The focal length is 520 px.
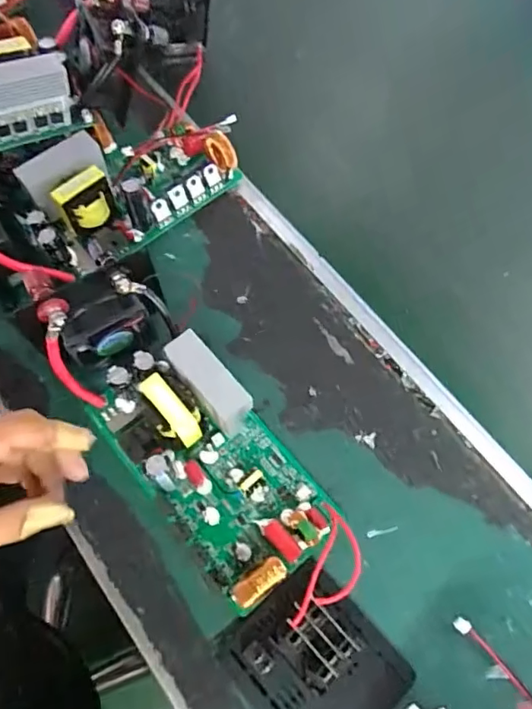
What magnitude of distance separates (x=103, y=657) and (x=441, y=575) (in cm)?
76.2

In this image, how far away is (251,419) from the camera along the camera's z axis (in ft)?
1.292

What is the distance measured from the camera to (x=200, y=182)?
1.537ft

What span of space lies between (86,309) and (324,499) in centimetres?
21.6

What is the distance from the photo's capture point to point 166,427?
0.346 m

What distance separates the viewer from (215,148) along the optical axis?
0.462m

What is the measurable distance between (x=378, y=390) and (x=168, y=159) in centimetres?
28.8

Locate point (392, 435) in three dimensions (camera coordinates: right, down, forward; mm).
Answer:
(97, 62, 397)

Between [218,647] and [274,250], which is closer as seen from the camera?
[218,647]

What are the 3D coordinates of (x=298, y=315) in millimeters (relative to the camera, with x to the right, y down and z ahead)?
(27, -32, 427)

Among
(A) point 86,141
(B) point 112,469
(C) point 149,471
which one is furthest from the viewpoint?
(A) point 86,141

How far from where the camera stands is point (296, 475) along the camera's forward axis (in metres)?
0.377

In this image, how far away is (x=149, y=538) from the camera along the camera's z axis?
361mm

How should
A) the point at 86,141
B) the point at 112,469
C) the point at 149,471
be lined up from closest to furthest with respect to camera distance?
the point at 149,471, the point at 112,469, the point at 86,141

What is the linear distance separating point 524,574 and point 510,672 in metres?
0.062

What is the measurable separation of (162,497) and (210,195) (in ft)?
0.886

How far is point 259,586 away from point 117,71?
409mm

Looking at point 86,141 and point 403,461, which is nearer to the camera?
point 403,461

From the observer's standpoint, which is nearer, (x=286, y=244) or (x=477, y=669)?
(x=477, y=669)

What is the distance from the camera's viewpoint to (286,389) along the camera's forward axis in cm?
40.5

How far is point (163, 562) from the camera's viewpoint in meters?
0.356

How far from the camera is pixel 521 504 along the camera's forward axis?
15.03 inches

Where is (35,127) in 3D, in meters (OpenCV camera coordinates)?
(-0.195, -0.191, 0.439)
